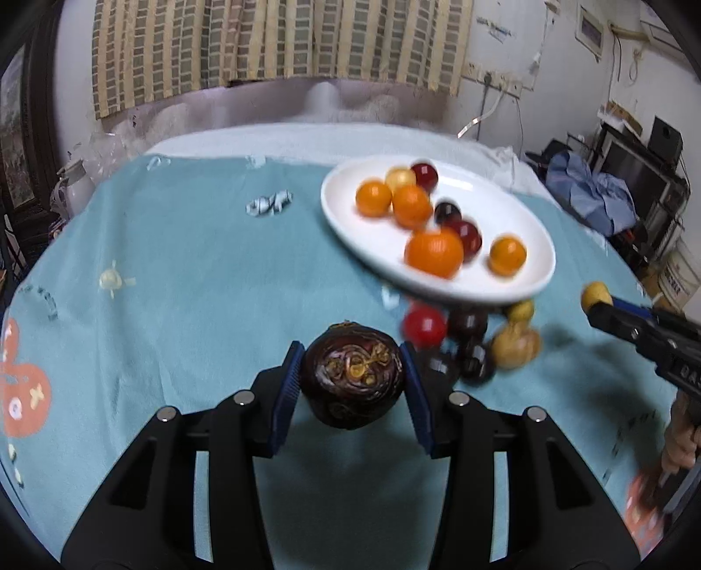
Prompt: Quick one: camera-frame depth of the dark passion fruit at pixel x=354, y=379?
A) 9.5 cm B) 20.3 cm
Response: A) 9.5 cm

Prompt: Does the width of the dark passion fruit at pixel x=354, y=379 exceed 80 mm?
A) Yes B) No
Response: B) No

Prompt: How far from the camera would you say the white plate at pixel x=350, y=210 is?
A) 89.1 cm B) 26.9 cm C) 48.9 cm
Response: B) 26.9 cm

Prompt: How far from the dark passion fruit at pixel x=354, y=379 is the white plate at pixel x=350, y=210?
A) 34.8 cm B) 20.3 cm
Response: B) 20.3 cm

